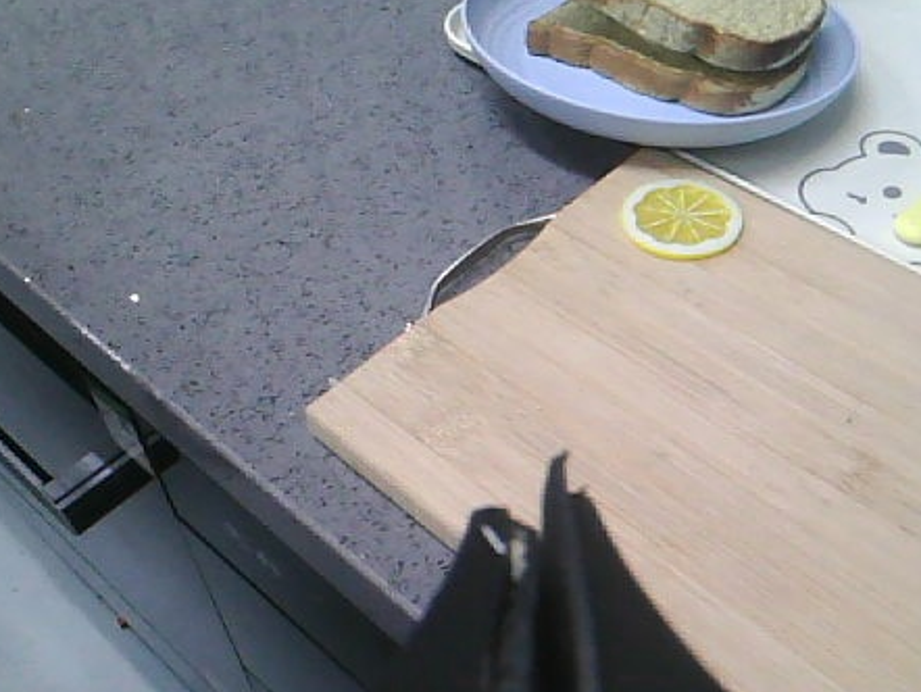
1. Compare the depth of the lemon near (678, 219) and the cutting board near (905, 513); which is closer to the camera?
Pretty sure it's the cutting board.
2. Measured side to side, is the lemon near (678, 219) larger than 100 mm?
no
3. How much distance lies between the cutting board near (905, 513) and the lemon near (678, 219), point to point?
The distance is about 6.9 in.
